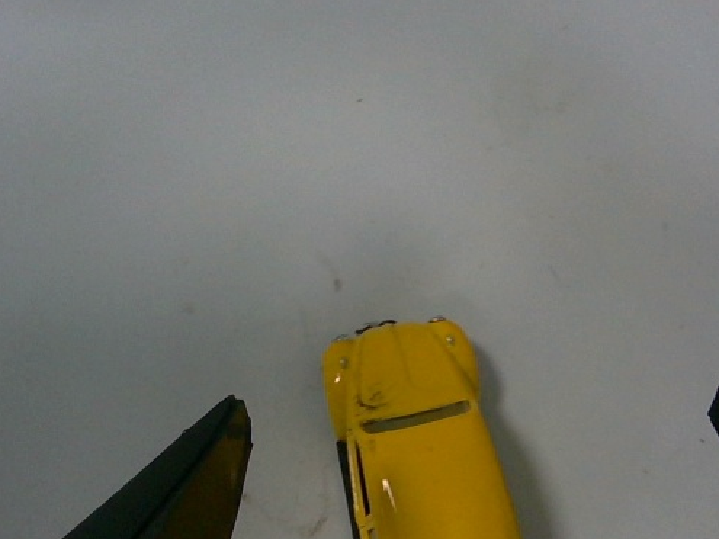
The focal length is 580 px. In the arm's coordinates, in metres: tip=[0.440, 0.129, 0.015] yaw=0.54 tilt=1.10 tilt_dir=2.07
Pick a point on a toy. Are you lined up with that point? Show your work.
Toy: pixel (416, 462)
Going straight down, the gripper lands at: (418, 478)
Gap right in the picture ~ -0.001 m
Gap up in the picture ~ 0.004 m
Picture right, in the arm's axes = (cos(yaw), sin(yaw)) = (cos(0.54), sin(0.54)) = (0.858, 0.514)
Picture up, in the arm's axes = (-sin(yaw), cos(yaw)) = (-0.514, 0.858)
Move = gap right * picture right + gap up * picture up = -0.001 * (0.858, 0.514) + 0.004 * (-0.514, 0.858) = (-0.003, 0.003) m
Goal = tip + move = (0.440, 0.129) + (-0.003, 0.003) = (0.437, 0.132) m
Distance to move = sqrt((-0.003)**2 + 0.003**2) = 0.004 m
Lined up (within 0.02 m)? 0.004 < 0.02, so yes
